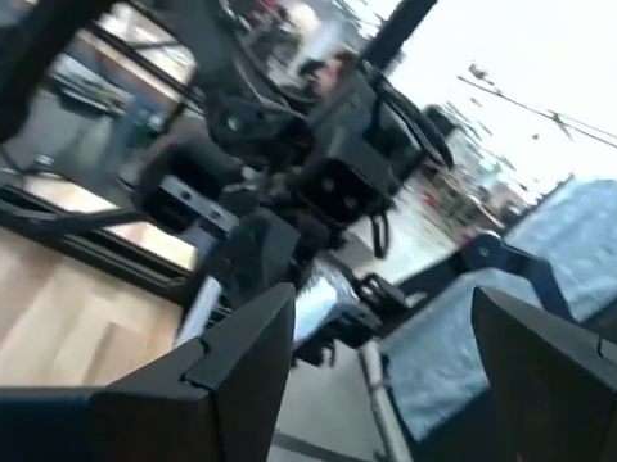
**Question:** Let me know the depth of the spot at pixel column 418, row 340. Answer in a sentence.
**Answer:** Its depth is about 2.54 metres.

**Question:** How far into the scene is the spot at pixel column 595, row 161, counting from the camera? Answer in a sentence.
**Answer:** That's 3.62 metres.

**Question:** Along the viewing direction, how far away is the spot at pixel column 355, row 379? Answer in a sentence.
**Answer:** That's 2.58 metres.

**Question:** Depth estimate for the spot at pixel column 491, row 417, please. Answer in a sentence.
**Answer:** It's 1.93 metres away.

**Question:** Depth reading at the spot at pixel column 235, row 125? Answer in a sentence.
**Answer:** The depth is 0.35 metres.

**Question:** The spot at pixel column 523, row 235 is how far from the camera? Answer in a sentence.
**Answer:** Its depth is about 2.33 metres.

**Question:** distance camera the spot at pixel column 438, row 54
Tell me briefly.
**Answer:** Somewhere near 4.57 metres.

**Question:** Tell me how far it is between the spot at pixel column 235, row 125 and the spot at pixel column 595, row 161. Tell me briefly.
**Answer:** Close to 4.29 metres.

